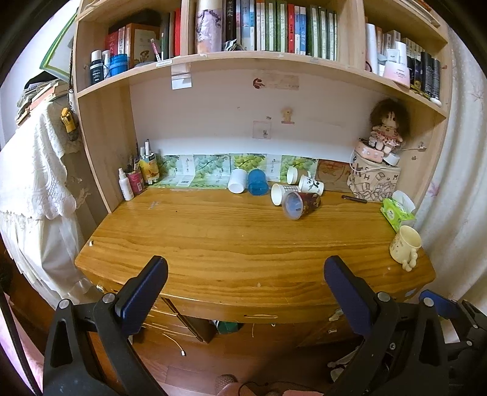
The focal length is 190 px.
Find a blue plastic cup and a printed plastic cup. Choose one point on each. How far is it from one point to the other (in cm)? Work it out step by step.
Blue plastic cup: pixel (257, 186), depth: about 66.2 cm
Printed plastic cup: pixel (298, 204), depth: about 53.8 cm
Offset in the image plane: about 12.8 cm
Depth offset = 66.2 - 53.8 = 12.4 cm
Total distance = sqrt(offset in the image plane^2 + depth offset^2) = sqrt(12.8^2 + 12.4^2) = 17.8 cm
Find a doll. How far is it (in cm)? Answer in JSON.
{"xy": [389, 118], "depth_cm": 48.6}
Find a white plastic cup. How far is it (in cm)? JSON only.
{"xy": [237, 183], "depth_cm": 65.3}
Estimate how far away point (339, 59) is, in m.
0.36
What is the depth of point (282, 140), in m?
0.69
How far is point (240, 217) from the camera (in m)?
0.57
